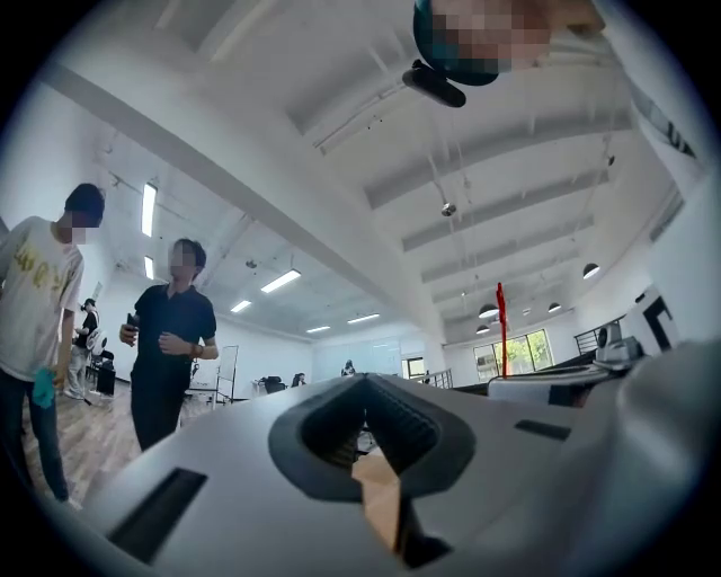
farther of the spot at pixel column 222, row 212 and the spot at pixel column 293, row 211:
The spot at pixel column 222, row 212
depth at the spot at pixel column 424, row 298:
4.51 meters
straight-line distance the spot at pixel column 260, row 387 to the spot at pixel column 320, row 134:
7.11 meters
